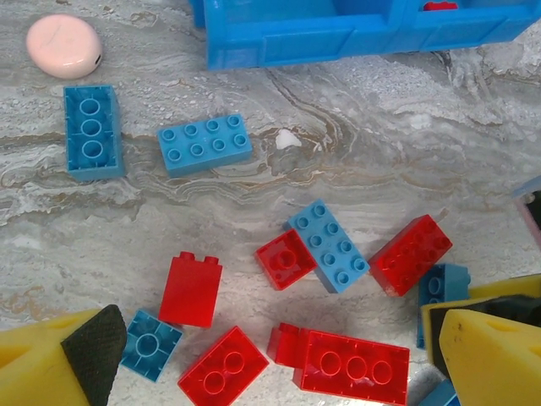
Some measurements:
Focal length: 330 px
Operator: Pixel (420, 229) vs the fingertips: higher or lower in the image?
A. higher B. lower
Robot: A
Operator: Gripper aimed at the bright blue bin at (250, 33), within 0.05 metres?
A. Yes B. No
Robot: B
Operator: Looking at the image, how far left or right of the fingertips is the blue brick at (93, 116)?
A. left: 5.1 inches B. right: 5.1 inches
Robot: A
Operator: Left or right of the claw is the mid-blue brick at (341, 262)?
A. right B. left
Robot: A
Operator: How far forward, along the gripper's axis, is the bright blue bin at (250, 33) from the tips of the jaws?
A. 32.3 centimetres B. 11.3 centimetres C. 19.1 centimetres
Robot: C
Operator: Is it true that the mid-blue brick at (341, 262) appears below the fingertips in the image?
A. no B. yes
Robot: A
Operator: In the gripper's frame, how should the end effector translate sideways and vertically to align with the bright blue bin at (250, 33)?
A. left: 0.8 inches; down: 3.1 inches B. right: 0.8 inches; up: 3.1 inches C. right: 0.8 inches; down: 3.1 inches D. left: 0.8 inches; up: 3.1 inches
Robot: D
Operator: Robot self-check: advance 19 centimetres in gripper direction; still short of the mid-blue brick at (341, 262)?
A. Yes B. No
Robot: B
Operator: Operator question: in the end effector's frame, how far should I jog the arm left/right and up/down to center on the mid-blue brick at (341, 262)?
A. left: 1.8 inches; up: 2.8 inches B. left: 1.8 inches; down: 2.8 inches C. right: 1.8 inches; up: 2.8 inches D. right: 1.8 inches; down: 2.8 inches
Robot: D
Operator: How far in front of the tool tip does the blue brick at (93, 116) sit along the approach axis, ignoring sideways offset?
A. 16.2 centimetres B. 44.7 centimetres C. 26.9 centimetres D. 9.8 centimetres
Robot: A
